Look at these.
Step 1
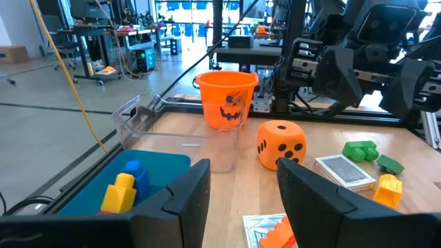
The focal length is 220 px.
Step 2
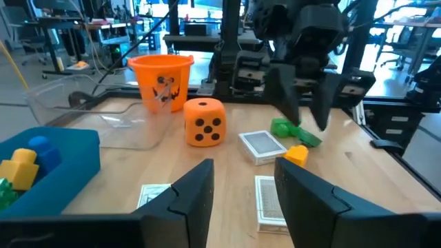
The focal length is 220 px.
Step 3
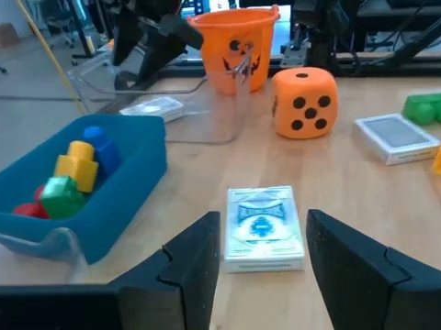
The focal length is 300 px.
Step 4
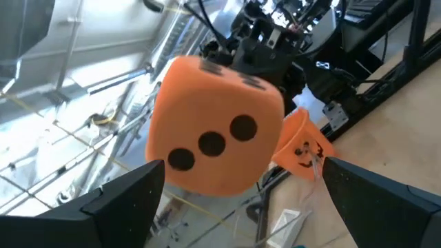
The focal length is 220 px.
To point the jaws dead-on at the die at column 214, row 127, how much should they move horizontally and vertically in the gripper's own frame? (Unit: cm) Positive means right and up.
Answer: -1.5, +0.9
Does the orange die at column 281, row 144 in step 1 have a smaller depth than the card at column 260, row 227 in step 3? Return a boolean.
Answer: False
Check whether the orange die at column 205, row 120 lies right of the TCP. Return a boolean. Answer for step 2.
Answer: False
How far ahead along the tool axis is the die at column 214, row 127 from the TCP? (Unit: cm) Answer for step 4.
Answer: 2.8
